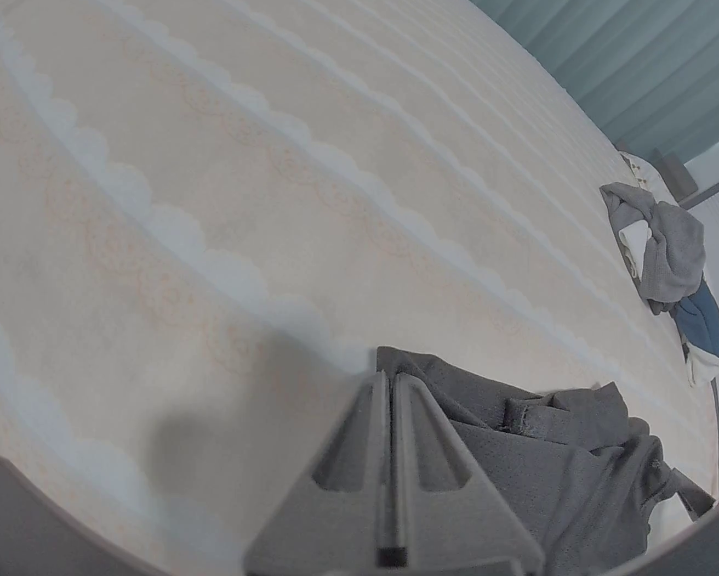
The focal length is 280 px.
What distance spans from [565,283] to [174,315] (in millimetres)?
258

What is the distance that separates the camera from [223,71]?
121mm

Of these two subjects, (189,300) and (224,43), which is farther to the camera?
(224,43)

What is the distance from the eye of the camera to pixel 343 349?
110mm

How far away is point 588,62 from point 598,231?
1266 millimetres

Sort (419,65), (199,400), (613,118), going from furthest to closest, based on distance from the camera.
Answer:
1. (613,118)
2. (419,65)
3. (199,400)

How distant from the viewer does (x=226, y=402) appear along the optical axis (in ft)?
0.287

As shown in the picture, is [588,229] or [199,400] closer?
[199,400]

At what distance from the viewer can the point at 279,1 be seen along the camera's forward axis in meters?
0.161

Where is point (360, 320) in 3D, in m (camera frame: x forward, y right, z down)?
(0.117, 0.000, 0.013)

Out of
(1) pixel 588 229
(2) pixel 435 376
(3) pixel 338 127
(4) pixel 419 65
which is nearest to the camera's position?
(2) pixel 435 376

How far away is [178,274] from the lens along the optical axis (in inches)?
3.60

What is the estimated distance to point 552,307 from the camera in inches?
7.14

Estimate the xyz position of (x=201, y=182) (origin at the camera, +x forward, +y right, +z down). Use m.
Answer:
(0.103, -0.065, -0.040)

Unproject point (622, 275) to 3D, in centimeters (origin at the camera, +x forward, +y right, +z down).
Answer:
(28.6, 34.5, -0.2)

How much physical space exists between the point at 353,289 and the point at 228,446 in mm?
73

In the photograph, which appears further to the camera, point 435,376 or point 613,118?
point 613,118

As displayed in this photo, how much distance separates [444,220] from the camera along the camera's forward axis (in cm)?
15.7

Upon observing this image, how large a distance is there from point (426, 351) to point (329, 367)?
4.5 centimetres

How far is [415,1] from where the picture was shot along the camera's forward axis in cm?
31.1

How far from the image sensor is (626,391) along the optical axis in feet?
0.673

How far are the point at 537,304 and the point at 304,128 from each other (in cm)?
18.5

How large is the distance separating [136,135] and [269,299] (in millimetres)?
92
